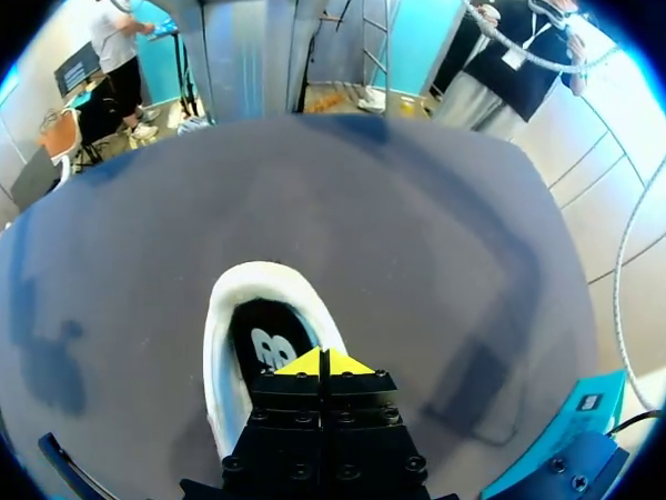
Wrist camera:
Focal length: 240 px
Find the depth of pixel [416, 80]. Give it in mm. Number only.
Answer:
1942
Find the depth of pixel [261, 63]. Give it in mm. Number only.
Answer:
435
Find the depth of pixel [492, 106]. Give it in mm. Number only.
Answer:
633
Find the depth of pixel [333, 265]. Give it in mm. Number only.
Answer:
239
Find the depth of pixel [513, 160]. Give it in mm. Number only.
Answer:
454
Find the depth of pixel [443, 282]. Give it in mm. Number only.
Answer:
254
